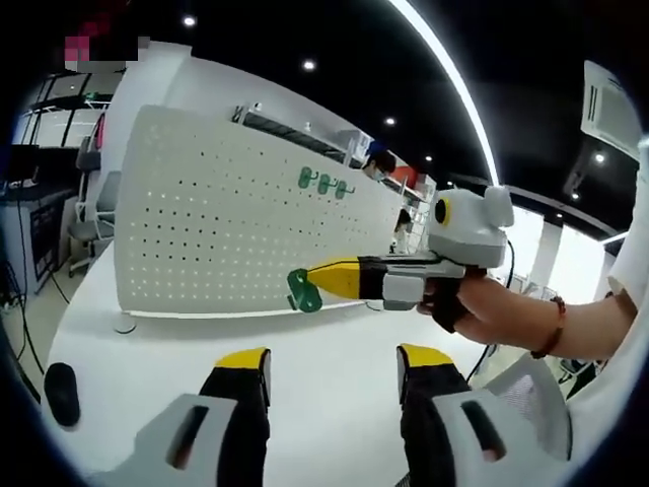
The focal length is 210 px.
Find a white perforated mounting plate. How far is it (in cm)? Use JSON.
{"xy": [203, 233], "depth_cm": 32.4}
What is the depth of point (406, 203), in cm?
445.0
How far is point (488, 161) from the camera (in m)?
2.586
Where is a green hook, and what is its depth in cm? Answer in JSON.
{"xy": [302, 291], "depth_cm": 18.8}
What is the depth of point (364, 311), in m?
0.630
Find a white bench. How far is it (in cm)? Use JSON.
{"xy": [335, 350], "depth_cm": 40.7}
